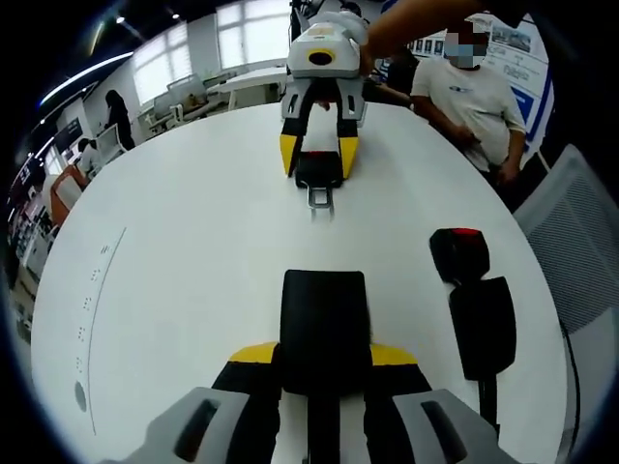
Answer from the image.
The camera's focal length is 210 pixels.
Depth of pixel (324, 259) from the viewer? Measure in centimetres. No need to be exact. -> 16 centimetres
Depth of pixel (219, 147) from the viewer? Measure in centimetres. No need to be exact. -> 29 centimetres
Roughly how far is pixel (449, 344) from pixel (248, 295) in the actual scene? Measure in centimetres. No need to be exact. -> 15 centimetres
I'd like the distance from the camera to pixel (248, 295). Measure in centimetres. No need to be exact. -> 14 centimetres
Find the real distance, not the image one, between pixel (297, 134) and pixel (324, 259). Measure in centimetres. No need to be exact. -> 15 centimetres
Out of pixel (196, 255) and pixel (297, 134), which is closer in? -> pixel (196, 255)
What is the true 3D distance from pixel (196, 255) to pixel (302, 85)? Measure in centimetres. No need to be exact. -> 22 centimetres
